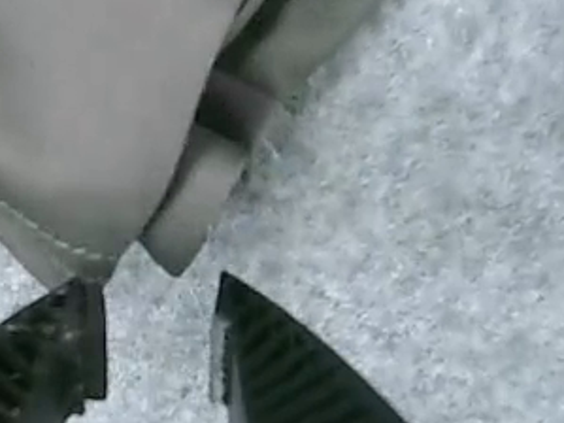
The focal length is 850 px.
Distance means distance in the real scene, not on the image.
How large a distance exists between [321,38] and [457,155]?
0.123ft

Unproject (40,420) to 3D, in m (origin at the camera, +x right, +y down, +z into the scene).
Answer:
(-0.030, 0.026, 0.103)

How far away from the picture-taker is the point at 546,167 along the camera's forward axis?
17.8 cm

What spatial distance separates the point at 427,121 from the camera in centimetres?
17.1

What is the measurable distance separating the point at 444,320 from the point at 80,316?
0.290 feet

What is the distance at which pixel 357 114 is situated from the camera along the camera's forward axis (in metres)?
0.168

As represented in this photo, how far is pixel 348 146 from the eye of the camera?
170 millimetres

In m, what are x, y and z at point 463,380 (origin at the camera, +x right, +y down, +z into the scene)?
(0.038, 0.036, 0.189)

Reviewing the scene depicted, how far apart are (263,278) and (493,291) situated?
48 mm

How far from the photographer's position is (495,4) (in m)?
0.167

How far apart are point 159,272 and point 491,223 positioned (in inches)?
2.65

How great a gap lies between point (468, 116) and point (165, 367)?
0.256 ft

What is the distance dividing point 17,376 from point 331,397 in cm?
4.0

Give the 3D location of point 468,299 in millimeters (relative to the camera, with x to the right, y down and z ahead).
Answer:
(38, 18, 184)

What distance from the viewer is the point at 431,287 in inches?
7.16

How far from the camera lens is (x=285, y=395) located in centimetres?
11.0

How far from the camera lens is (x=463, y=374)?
0.620 feet

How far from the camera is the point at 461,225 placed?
17.9 cm
